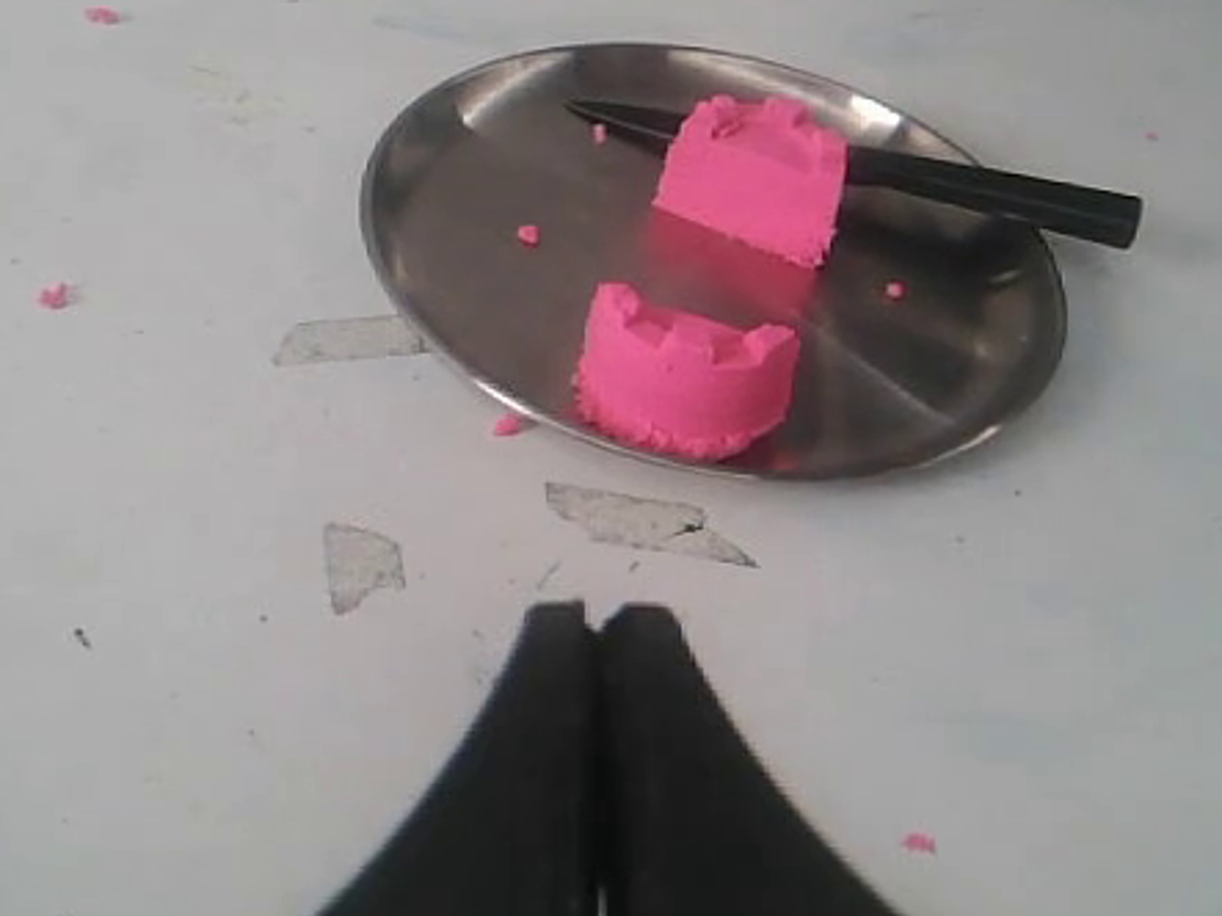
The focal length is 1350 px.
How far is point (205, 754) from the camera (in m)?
0.328
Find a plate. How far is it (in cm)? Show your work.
Pixel: (930, 321)
Edges: (362, 208), (1063, 314)
Size in pixels = sqrt((1063 - 362)**2 + (314 - 208)**2) = 709 px
Physical size ~ 25.4 cm
Depth = focal length * physical size / size in pixels = 1350 * 25.4 / 709 = 48.4 cm
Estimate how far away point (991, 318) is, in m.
0.496
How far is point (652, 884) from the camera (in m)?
0.075
